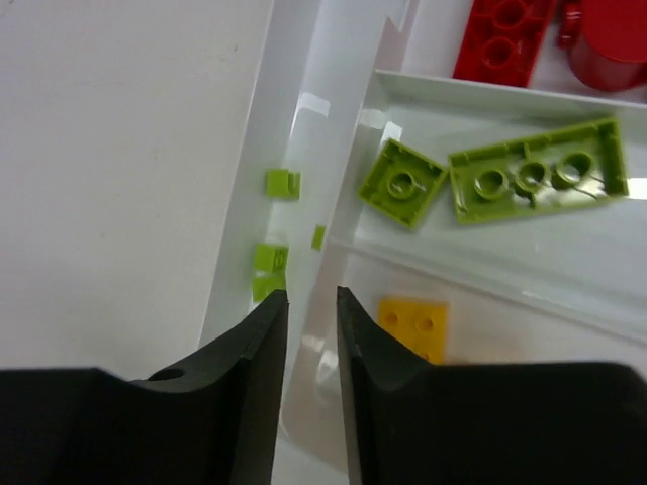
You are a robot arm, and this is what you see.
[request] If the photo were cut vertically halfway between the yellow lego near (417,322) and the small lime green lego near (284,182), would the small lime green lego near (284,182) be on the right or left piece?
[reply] left
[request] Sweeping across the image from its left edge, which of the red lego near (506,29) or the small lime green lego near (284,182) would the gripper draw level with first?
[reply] the small lime green lego
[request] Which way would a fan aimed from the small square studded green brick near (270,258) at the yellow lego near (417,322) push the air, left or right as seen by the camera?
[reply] right
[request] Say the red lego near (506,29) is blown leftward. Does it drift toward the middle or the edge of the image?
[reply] the middle
